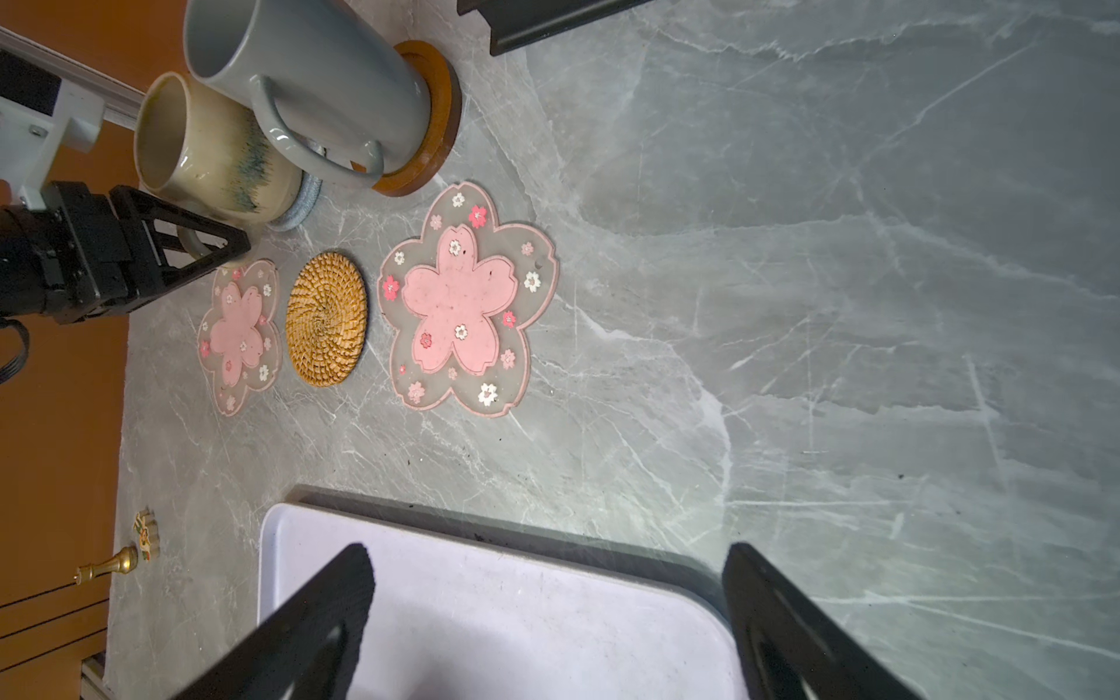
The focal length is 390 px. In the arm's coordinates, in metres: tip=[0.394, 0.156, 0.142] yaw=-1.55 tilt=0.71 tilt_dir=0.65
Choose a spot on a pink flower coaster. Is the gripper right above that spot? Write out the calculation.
Pink flower coaster: pixel (468, 280)
Going straight down, the gripper lands at: (659, 465)
Offset right in the picture ≈ -0.127 m
Offset up in the picture ≈ 0.106 m
Picture right, in the arm's axes = (cos(yaw), sin(yaw)) = (cos(-1.55), sin(-1.55)) = (0.021, -1.000)
Picture up, in the arm's axes = (-sin(yaw), cos(yaw)) = (1.000, 0.021)
Move = offset right × picture right + offset up × picture up = -0.127 × (0.021, -1.000) + 0.106 × (1.000, 0.021) = (0.103, 0.129) m
Goal = tip + move = (0.394, 0.156) + (0.103, 0.129) = (0.497, 0.285) m
Length of the move = √(0.103² + 0.129²) = 0.165 m
Lined up (within 0.02 m)? 0.165 ≥ 0.02, so no
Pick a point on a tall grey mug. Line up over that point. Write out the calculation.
Tall grey mug: pixel (293, 56)
Going straight down, the gripper lands at: (659, 465)
Offset right in the picture ≈ -0.163 m
Offset up in the picture ≈ 0.198 m
Picture right, in the arm's axes = (cos(yaw), sin(yaw)) = (cos(-1.55), sin(-1.55)) = (0.021, -1.000)
Picture up, in the arm's axes = (-sin(yaw), cos(yaw)) = (1.000, 0.021)
Move = offset right × picture right + offset up × picture up = -0.163 × (0.021, -1.000) + 0.198 × (1.000, 0.021) = (0.195, 0.167) m
Goal = tip + move = (0.394, 0.156) + (0.195, 0.167) = (0.589, 0.323) m
Length of the move = √(0.195² + 0.167²) = 0.257 m
Already lined up (within 0.02 m)? 0.257 ≥ 0.02, so no
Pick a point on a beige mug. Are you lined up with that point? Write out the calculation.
Beige mug: pixel (207, 161)
Going straight down, the gripper lands at: (659, 465)
Offset right in the picture ≈ -0.299 m
Offset up in the picture ≈ 0.186 m
Picture right, in the arm's axes = (cos(yaw), sin(yaw)) = (cos(-1.55), sin(-1.55)) = (0.021, -1.000)
Picture up, in the arm's axes = (-sin(yaw), cos(yaw)) = (1.000, 0.021)
Move = offset right × picture right + offset up × picture up = -0.299 × (0.021, -1.000) + 0.186 × (1.000, 0.021) = (0.180, 0.303) m
Goal = tip + move = (0.394, 0.156) + (0.180, 0.303) = (0.574, 0.459) m
Length of the move = √(0.180² + 0.303²) = 0.352 m
Lined up (within 0.02 m)? 0.352 ≥ 0.02, so no
